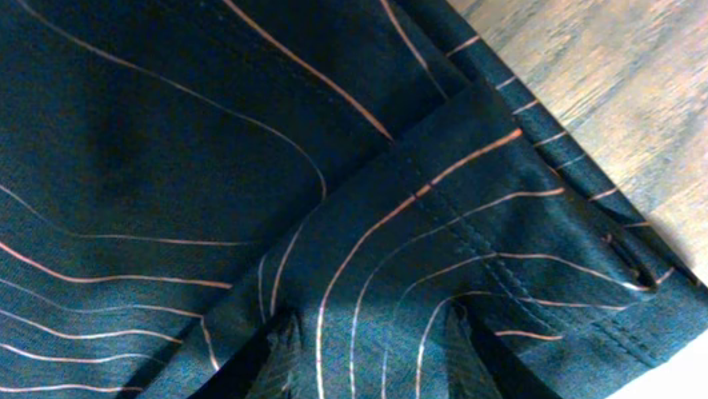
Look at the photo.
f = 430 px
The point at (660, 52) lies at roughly 7.7 cm from the camera.
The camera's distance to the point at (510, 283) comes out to 9.5 cm.
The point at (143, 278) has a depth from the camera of 9.8 cm.
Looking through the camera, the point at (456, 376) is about 8.3 cm away.
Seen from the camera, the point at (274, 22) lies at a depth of 7.5 cm.
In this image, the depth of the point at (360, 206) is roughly 8.9 cm.
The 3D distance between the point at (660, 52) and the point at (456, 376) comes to 7.2 cm.
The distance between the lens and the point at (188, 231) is 9.3 cm.
